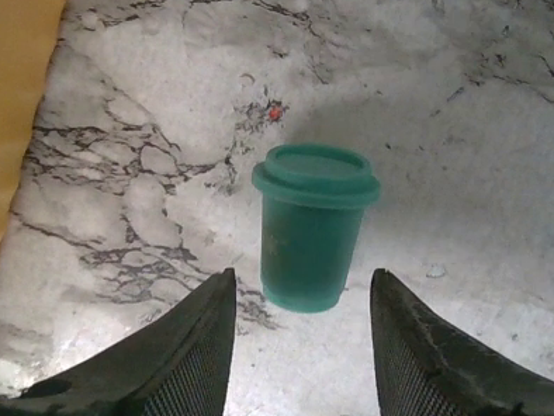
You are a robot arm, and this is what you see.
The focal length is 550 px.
What's the spatial distance between the spot at (9, 152) and the spot at (311, 359) in meters? Leave out the unit. Answer: 0.114
Estimate the camera's range to the spot at (9, 152). (Unit: meters) Leave out the unit. Answer: 0.164
Estimate the distance between the camera and the spot at (311, 359). (Unit: meters) Leave out the unit. Answer: 0.186
I need to know: is the spot at (215, 62) over 0.08 meters from the camera? Answer: yes
whats closer to the camera the spot at (308, 378) or the spot at (30, 38) Answer: spot at (30, 38)
